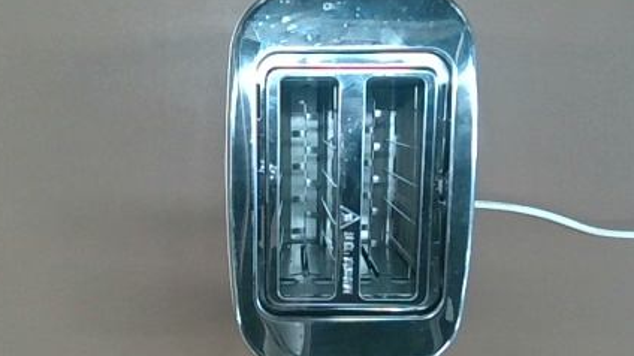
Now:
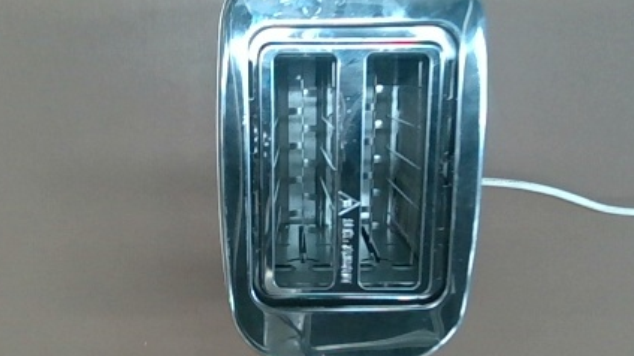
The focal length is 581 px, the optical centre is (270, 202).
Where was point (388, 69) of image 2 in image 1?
[385, 96]
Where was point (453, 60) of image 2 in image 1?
[447, 84]
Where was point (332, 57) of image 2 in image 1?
[334, 81]
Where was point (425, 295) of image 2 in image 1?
[422, 306]
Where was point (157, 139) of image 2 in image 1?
[165, 162]
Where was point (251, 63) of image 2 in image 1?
[259, 86]
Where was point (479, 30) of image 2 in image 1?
[470, 57]
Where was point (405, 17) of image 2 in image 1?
[402, 44]
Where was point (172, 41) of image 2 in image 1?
[181, 68]
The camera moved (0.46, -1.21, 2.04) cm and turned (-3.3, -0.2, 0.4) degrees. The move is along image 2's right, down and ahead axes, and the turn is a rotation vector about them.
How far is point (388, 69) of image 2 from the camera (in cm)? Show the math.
Match in image 1: (385, 96)
Lens distortion: small
With the camera's turn undone = (385, 96) rotated by (3.3, 0.2, -0.4) degrees = (388, 60)
Parallax in y = 60 - 69 = -9 px, too small to triangulate
Estimated depth: about 35.3 cm
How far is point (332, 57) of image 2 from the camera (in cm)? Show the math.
Match in image 1: (334, 81)
Lens distortion: small
With the camera's turn undone = (334, 81) rotated by (3.3, 0.2, -0.4) degrees = (336, 45)
Parallax in y = 45 - 57 = -12 px
Pixels from centre = 45 - 202 = -157 px
Depth = (focal length * move down - pixels from centre * move ahead) / parallax = (581 * (-1.21) - (-157) * 2.04) / (-12) = (-703.01 - (-320.28)) / (-12) = -382.73 / (-12) = 31.9 cm
